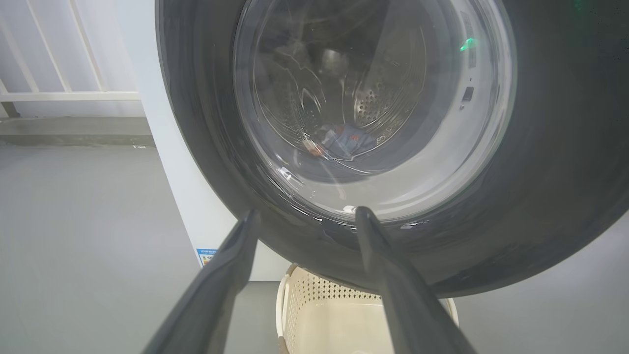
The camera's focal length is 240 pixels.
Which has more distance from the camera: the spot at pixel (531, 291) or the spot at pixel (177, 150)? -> The spot at pixel (531, 291) is further.
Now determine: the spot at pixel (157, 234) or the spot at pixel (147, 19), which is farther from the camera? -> The farther one is the spot at pixel (157, 234).
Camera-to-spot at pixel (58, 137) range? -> About 1.078 meters from the camera.
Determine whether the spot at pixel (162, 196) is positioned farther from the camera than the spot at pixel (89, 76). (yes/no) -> No.
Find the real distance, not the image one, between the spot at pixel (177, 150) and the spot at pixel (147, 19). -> Around 0.178 meters.
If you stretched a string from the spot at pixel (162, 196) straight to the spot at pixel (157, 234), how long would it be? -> Close to 0.184 meters.
